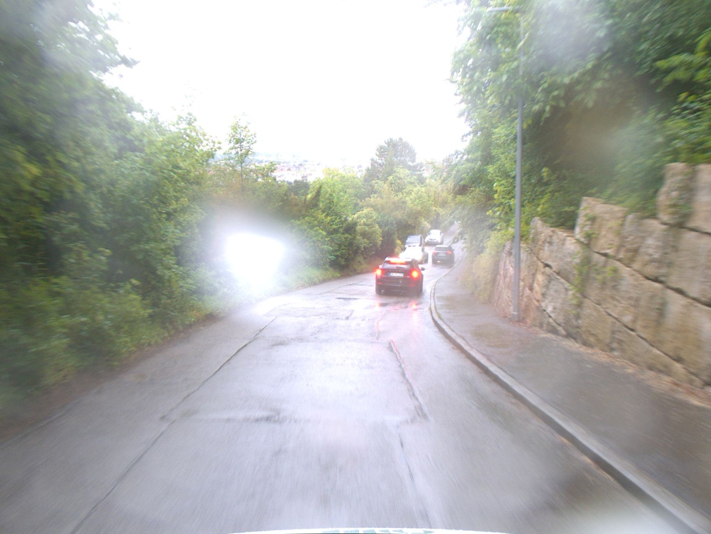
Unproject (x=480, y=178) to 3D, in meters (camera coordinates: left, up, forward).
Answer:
(-5.47, 3.70, 31.64)

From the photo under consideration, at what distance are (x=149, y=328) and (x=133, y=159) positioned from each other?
122 inches

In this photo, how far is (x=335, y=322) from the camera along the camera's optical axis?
57.8 feet

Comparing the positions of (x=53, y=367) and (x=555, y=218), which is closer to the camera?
(x=53, y=367)

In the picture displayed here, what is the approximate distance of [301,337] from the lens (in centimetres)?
1429

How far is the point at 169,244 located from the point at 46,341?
6.99m

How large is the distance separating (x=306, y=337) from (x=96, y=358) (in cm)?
564

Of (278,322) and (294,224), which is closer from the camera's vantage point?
(278,322)

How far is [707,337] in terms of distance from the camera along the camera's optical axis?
761 cm

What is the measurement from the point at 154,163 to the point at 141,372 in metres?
4.73

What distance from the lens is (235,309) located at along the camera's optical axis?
20.3m

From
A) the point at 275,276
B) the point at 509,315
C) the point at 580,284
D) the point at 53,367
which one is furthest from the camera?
the point at 275,276

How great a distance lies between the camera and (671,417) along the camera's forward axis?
6266 millimetres

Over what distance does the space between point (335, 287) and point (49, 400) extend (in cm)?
2490

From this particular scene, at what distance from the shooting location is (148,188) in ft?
40.6

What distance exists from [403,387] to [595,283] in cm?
404

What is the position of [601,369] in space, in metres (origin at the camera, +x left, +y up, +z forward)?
(-3.01, -1.19, 8.85)

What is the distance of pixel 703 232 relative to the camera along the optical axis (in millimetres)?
7881

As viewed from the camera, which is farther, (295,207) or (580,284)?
(295,207)

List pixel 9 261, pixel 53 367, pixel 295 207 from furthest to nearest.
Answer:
1. pixel 295 207
2. pixel 9 261
3. pixel 53 367

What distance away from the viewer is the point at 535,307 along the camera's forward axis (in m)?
14.5

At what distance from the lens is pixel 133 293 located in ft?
37.2

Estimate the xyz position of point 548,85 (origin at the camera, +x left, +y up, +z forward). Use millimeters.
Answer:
(-3487, 3125, 13022)
